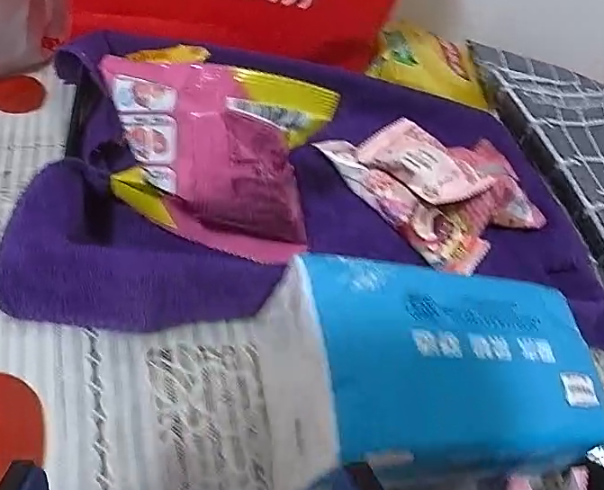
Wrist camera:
The Euclidean distance from the surface at (370, 93) to the surface at (238, 70) measures 197 mm.
The surface at (370, 93) appears at a camera distance of 414 mm.
In this image, the depth of the surface at (100, 390) is roughly 208 mm.
The distance from the camera to the surface at (200, 418) is 216 mm.
For the surface at (238, 70) versus the surface at (482, 102), the deeper object is the surface at (482, 102).
The straight-line distance between the surface at (100, 390) and the surface at (482, 102) is 421 mm.
The straight-line distance between the surface at (351, 234) and the surface at (563, 93) is 364 mm.
The nearer to the camera, of the surface at (351, 234) and the surface at (563, 93), is the surface at (351, 234).
